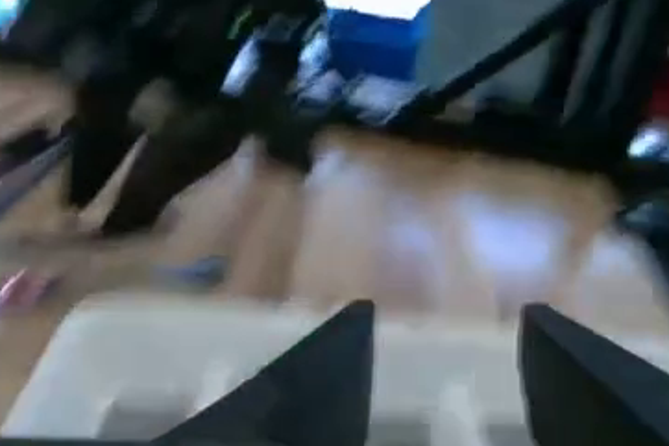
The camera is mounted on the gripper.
Which way, up or down in its own camera frame, should the end effector shift to point directly at the tray at (146, 363)?
Answer: Down
How much reach is still needed along the approach axis to get level with the tray at (146, 363)? Spell it out.
Answer: Fifteen centimetres
left shift needed to align gripper with the tray at (146, 363)?
Answer: Yes
